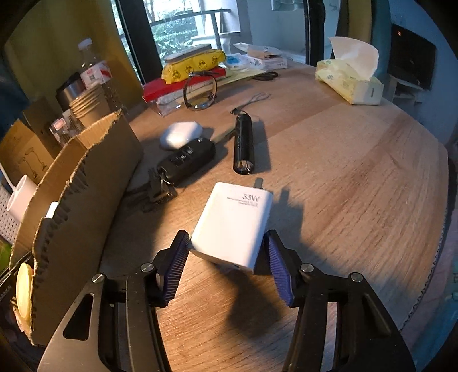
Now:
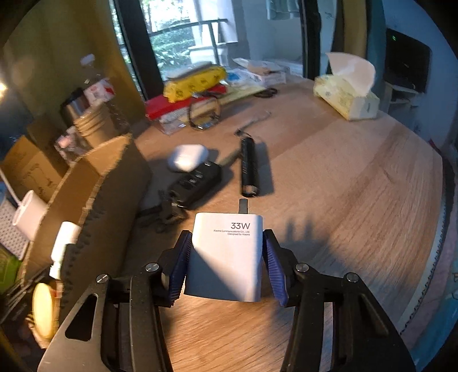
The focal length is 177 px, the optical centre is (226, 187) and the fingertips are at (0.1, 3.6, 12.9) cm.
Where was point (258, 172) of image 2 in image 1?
[254, 149]
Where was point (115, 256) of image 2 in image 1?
[98, 235]
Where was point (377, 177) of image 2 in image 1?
[382, 160]
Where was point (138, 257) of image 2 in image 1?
[124, 238]
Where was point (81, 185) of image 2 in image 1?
[71, 165]
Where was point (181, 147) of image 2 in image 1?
[175, 125]
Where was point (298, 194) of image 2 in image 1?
[297, 172]
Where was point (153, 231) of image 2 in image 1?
[140, 210]
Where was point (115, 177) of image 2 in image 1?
[101, 152]
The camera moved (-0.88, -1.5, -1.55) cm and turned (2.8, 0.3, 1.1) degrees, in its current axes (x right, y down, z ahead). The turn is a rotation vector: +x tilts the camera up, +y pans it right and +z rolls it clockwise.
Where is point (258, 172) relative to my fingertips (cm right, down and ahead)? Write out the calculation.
Same point in image 1: (254, 149)
Lens distortion: small
Without the rotation = (254, 149) rotated by (-2.8, -0.3, -1.1) degrees = (252, 157)
Shift in y = 157 − 172 = -15 px
Pixels from centre = 157 − 187 = -30 px
Depth = (focal length × move down − pixels from centre × move ahead) ÷ shift = (177 × (-1.5) − (-30) × (-1.55)) ÷ (-15) = (-265.5 − 46.5) ÷ (-15) = -312 ÷ (-15) = 20.8 cm
Right of the camera = (x − centre x) × depth ÷ focal length = (258 − 226) × 20.8 ÷ 177 = 3.8 cm
Down from the camera = (y − centre y) × depth ÷ focal length = (172 − 187) × 20.8 ÷ 177 = -1.8 cm
Offset = (right, down, depth) − fingertips = (3.8, -1.8, 20.8) − (0.1, 3.6, 12.9) = (3.7, -5.4, 7.9) cm
Would closing now pinch that exact spot? no
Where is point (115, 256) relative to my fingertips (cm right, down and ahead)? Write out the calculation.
Same point in image 1: (98, 235)
Lens distortion: too large to triangulate
Depth by eye ≈ 14.4 cm
Right of the camera ≈ -11.3 cm
Down from the camera ≈ 7.0 cm
Offset = (right, down, depth) − fingertips = (-11.3, 7.0, 14.4) − (0.1, 3.6, 12.9) = (-11.4, 3.4, 1.5) cm
Would closing now pinch that exact spot? no
